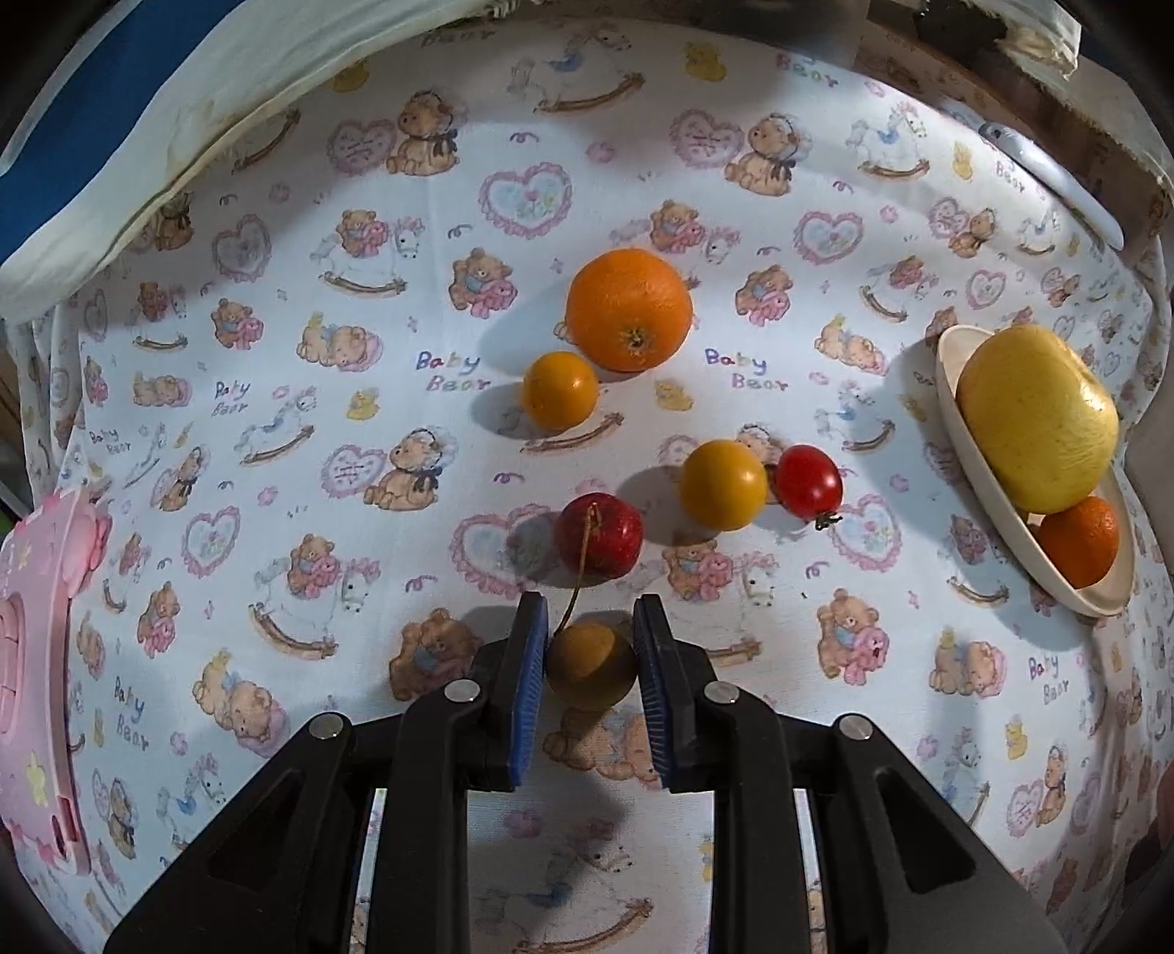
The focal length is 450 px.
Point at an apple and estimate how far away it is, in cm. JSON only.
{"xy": [617, 528], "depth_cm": 12.8}
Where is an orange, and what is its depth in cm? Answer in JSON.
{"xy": [629, 306], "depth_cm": 15.5}
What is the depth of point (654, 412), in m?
0.177
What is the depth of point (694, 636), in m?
0.128
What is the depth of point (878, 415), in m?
0.181
